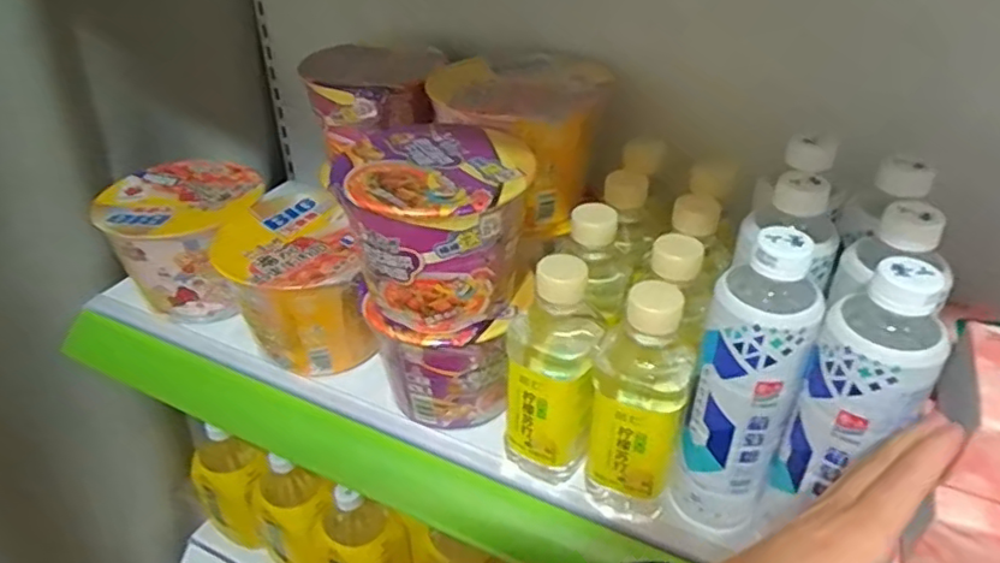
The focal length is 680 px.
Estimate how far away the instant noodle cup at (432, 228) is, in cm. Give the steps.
Endpoints: (432, 123), (432, 333)
Actual size ≈ 14.9 cm
Size in pixels = 333 - 123 = 210 px
Distance = focal length * actual size / size in pixels = 680 * 14.9 / 210 = 48.2 cm
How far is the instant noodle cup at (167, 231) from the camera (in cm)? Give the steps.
Endpoints: (93, 199), (258, 199)
Actual size ≈ 16.0 cm
Size in pixels = 258 - 93 = 165 px
Distance = focal length * actual size / size in pixels = 680 * 16.0 / 165 = 65.9 cm
